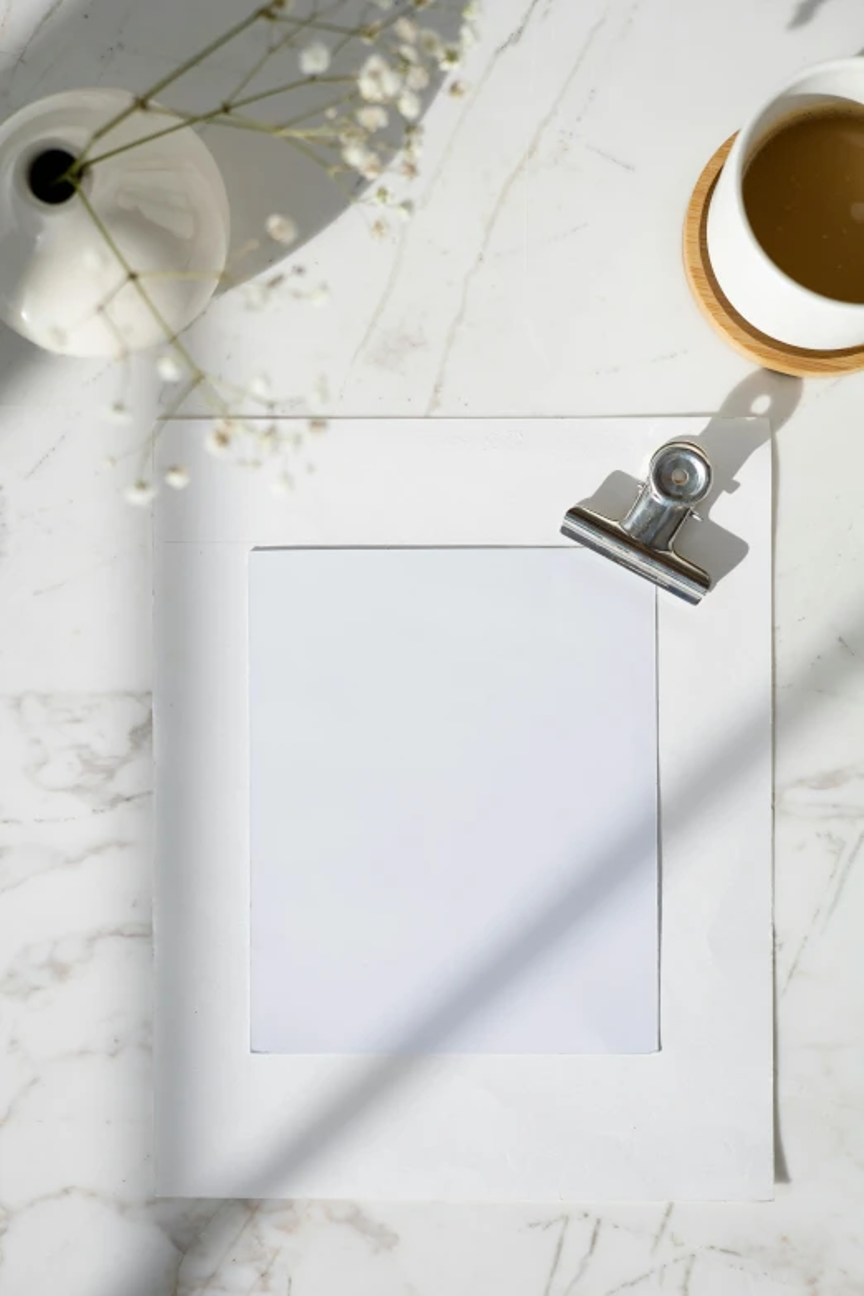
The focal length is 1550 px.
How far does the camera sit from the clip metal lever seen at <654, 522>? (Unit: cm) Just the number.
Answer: 56.7
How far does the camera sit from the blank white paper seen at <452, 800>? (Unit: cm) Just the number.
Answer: 58.9
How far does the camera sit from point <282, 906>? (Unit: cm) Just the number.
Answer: 59.0
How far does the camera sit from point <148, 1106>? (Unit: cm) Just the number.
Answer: 59.8
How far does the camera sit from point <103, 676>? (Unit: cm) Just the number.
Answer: 59.5
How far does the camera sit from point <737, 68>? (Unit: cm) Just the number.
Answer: 58.0
